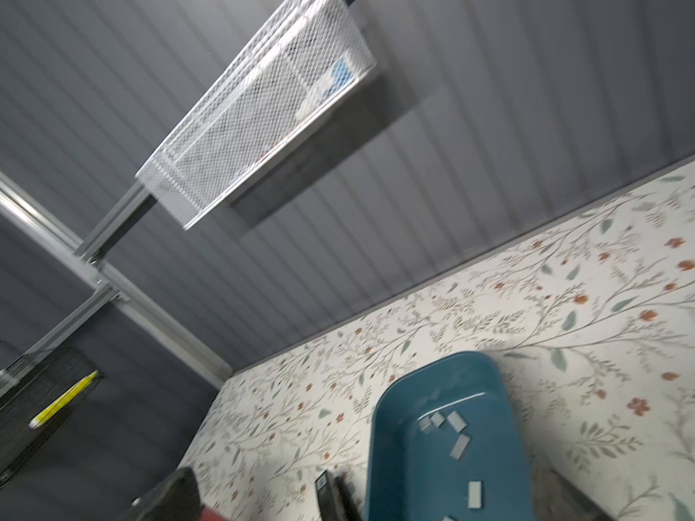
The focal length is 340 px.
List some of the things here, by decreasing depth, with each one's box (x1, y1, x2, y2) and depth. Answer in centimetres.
white wire mesh basket: [137, 0, 375, 229], 41.6 cm
small white block: [468, 481, 482, 509], 34.5 cm

